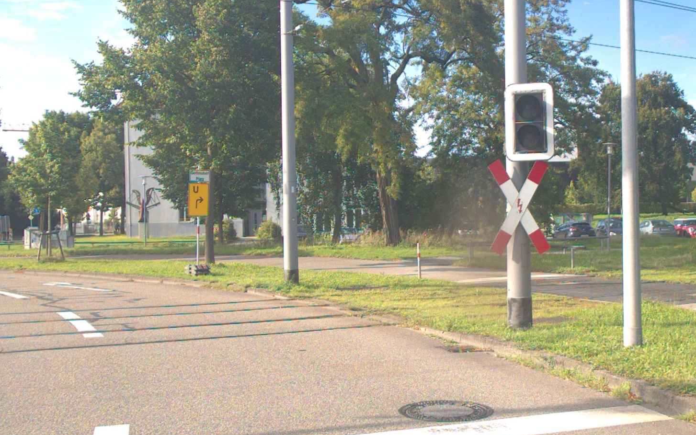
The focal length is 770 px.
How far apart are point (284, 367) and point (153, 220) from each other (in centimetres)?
6697

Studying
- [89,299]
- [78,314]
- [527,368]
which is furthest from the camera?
[89,299]

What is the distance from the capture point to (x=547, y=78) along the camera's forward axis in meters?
38.2

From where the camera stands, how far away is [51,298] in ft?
56.2

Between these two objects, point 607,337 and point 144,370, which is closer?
point 144,370

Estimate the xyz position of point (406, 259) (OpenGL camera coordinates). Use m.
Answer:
(2.10, -1.46, -27.82)

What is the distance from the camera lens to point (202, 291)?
61.7ft

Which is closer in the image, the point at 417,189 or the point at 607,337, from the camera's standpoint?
the point at 607,337

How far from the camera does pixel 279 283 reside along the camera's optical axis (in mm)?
18369

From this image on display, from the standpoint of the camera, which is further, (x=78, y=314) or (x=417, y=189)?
(x=417, y=189)

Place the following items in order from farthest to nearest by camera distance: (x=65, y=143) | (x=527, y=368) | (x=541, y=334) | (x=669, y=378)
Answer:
1. (x=65, y=143)
2. (x=541, y=334)
3. (x=527, y=368)
4. (x=669, y=378)

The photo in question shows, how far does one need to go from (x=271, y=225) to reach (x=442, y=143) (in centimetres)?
2740

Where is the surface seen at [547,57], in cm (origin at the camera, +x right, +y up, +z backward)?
(1011, 772, -3872)

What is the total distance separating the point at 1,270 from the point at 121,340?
69.3 ft

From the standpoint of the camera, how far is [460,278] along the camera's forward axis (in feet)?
66.4

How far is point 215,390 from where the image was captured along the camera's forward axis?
728cm

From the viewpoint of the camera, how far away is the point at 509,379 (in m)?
7.59

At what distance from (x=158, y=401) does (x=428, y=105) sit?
103 feet

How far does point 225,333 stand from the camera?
36.7 feet

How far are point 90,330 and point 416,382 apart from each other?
6.22 metres

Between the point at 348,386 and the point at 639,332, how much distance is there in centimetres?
355

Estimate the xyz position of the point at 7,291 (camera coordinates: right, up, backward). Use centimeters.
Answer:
(-831, -173, -1952)

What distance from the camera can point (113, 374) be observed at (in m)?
8.27
